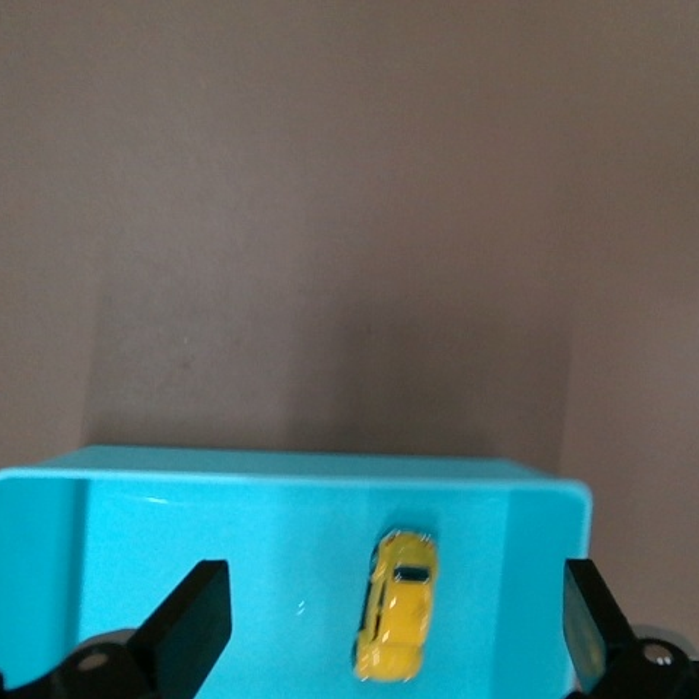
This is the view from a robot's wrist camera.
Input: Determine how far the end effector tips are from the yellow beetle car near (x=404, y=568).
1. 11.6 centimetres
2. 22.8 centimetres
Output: 2
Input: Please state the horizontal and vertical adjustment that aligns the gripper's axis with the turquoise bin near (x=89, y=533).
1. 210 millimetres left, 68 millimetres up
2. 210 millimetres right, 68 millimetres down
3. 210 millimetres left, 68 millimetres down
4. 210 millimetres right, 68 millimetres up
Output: 3
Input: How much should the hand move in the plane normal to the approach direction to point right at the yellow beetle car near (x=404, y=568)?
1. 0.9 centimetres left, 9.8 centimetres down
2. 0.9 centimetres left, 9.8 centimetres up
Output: 1
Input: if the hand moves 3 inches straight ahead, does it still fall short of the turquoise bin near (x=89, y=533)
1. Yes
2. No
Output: 1
